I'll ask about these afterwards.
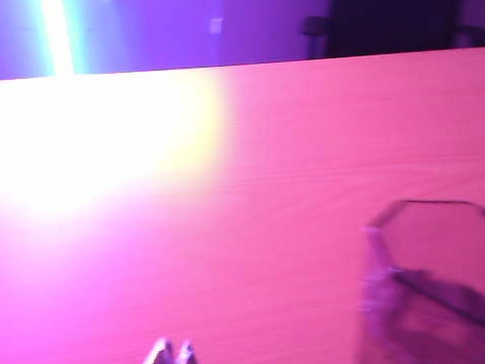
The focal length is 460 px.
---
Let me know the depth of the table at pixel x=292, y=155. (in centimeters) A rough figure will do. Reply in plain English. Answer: From where the picture was taken, the table at pixel x=292, y=155 is about 48 cm away.
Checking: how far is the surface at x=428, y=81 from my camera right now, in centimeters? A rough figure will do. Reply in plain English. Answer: From the viewpoint of this photo, the surface at x=428, y=81 is 70 cm away.
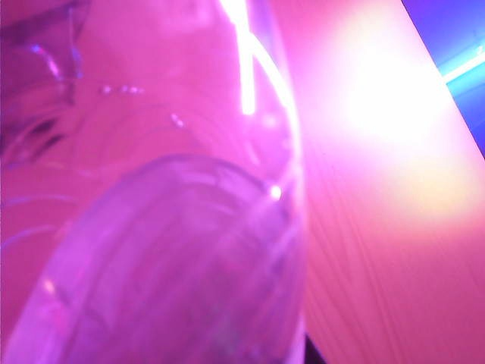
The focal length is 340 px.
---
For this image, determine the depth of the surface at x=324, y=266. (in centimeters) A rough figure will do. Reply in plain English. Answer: The distance from the camera to the surface at x=324, y=266 comes out to 26 cm.
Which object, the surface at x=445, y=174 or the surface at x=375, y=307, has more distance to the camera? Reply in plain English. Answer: Checking the surface at x=445, y=174 against the surface at x=375, y=307, the farther from the camera turns out to be the surface at x=445, y=174.
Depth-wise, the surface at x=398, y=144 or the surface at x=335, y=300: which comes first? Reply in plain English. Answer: Weighing the surface at x=398, y=144 against the surface at x=335, y=300 for camera distance, the nearer is the surface at x=335, y=300.
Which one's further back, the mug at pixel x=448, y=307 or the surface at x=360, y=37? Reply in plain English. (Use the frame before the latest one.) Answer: Ranking the mug at pixel x=448, y=307 and the surface at x=360, y=37 by depth, the farther comes out as the surface at x=360, y=37.
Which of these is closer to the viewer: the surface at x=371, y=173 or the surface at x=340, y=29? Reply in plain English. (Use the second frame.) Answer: The surface at x=371, y=173 and the surface at x=340, y=29 differ in depth, and the closer of them is the surface at x=371, y=173.
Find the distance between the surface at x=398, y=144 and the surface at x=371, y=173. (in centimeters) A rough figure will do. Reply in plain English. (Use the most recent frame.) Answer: Between the surface at x=398, y=144 and the surface at x=371, y=173, the distance is 8 cm.
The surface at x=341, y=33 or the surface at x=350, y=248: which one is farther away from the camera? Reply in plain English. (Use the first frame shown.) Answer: Looking at the surface at x=341, y=33 and the surface at x=350, y=248, the one further back is the surface at x=341, y=33.
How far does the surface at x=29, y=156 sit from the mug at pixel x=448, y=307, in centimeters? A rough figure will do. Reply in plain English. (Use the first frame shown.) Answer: The straight-line distance between the mug at pixel x=448, y=307 and the surface at x=29, y=156 is 42 cm.
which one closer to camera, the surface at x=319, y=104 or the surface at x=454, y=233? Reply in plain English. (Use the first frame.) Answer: For the surface at x=319, y=104 versus the surface at x=454, y=233, closer to the camera is the surface at x=454, y=233.
